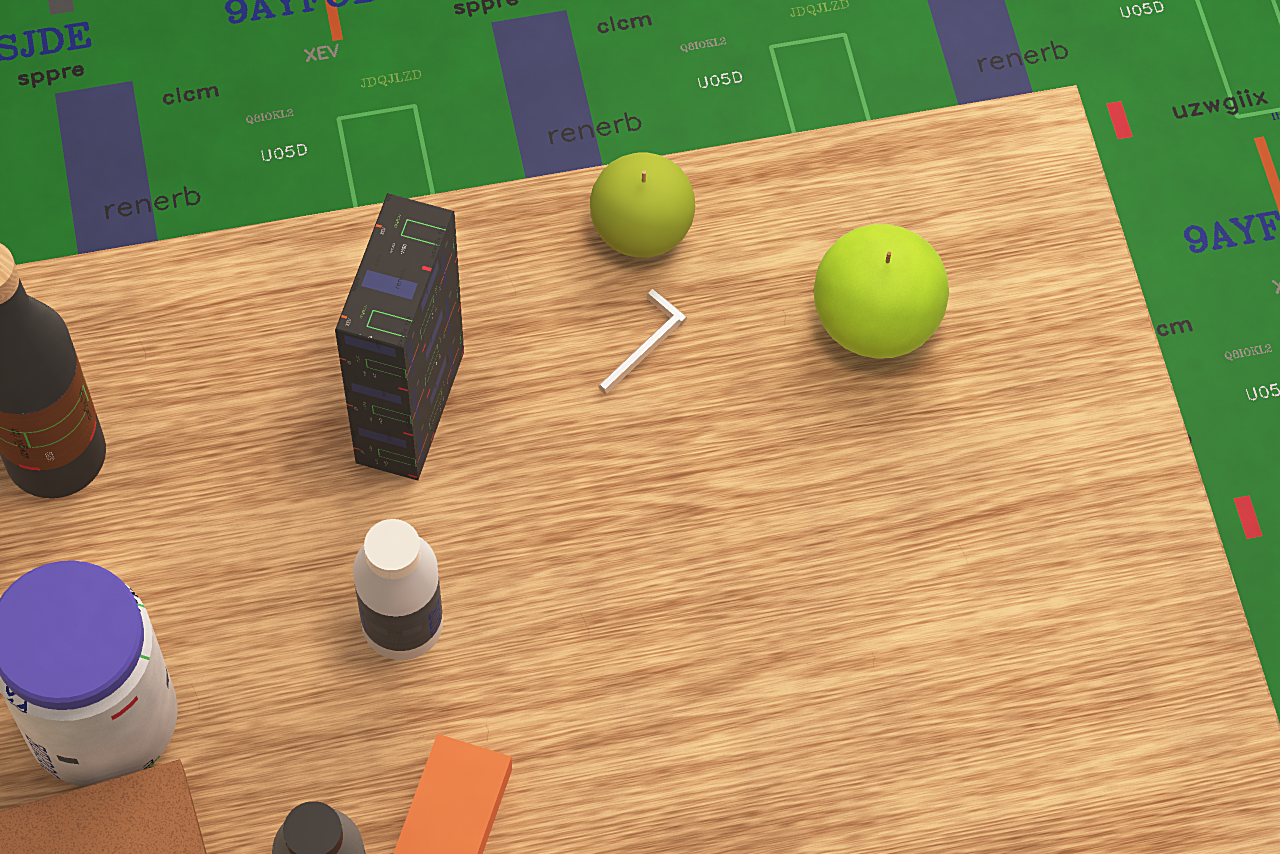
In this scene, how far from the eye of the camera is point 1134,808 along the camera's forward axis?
163.8cm

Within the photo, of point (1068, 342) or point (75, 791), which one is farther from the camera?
point (1068, 342)

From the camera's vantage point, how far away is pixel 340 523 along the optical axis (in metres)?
1.701

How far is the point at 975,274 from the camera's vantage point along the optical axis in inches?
70.13

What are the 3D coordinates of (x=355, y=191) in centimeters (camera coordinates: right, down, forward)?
(-24.7, -20.4, 252.2)

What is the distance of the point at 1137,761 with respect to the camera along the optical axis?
1.650 m

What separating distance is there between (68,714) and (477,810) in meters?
0.233

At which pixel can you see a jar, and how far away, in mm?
(84, 673), 1512 mm

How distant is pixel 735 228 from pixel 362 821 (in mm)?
437

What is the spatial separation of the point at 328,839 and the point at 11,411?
30.6 centimetres

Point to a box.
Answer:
(401, 336)

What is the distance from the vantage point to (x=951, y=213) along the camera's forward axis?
1.799 m

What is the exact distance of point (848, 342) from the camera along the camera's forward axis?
5.637ft

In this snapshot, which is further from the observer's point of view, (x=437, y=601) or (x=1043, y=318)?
(x=1043, y=318)

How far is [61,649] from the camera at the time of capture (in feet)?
4.979

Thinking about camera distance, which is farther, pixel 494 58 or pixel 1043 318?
pixel 494 58

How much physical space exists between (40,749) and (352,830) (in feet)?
0.618

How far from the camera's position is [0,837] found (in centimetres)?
158.8

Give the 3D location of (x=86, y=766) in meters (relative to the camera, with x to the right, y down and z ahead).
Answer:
(-0.303, 0.186, 1.590)
